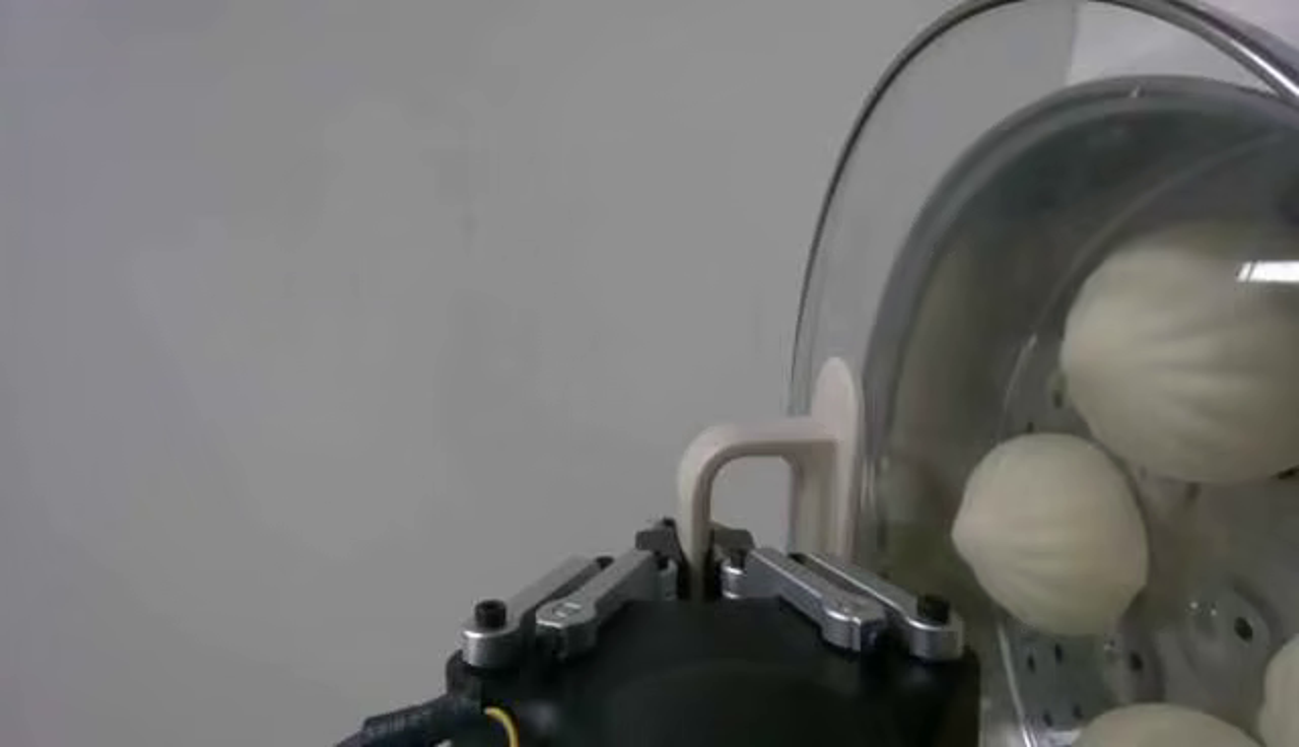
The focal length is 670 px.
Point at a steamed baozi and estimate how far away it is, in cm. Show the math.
Pixel: (1050, 532)
Opposite edges: (993, 599), (1120, 471)
Size in pixels = √((1120 − 993)² + (599 − 471)²) = 180 px
Actual size ≈ 6.8 cm
Depth = focal length × actual size / size in pixels = 670 × 6.8 / 180 = 25.3 cm
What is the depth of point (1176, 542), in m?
0.223
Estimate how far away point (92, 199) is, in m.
0.493
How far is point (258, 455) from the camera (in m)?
0.519
